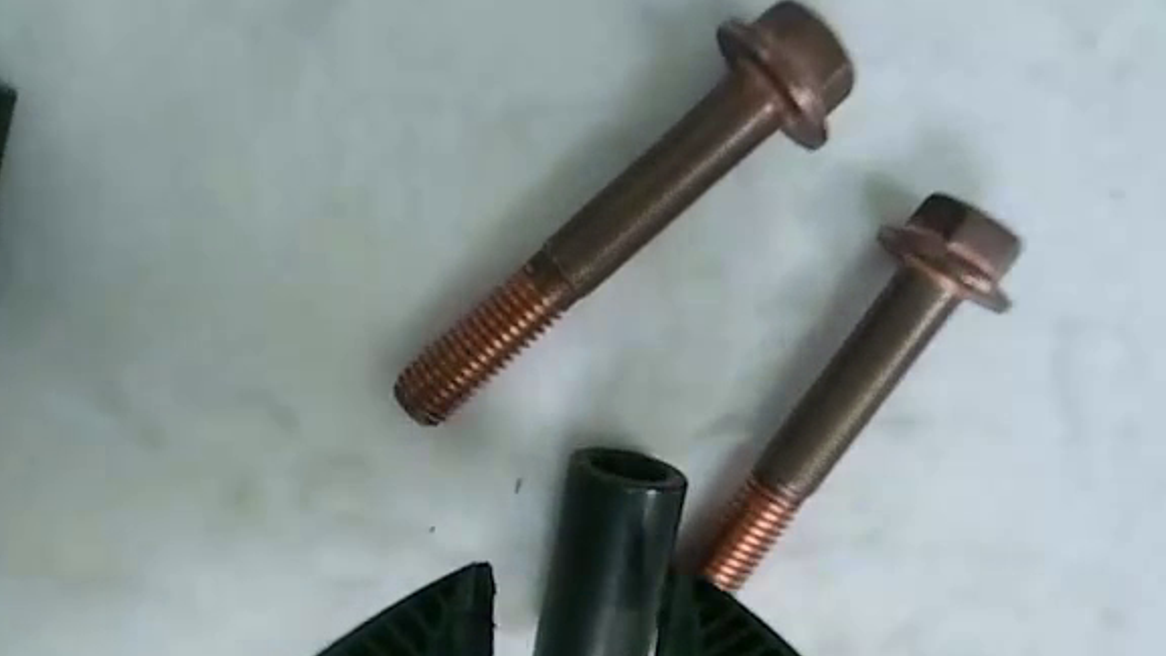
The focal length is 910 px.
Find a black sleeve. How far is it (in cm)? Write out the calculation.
Location: (608, 565)
Edge pixels: (549, 562), (662, 585)
Size in the image = √((662 − 549)² + (585 − 562)²) = 115 px
True size ≈ 1.7 cm
Depth = focal length × true size ÷ size in the image = 910 × 1.7 ÷ 115 = 13.5 cm
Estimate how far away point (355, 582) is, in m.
0.147
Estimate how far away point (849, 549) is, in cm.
15.4
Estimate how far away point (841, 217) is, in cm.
13.9
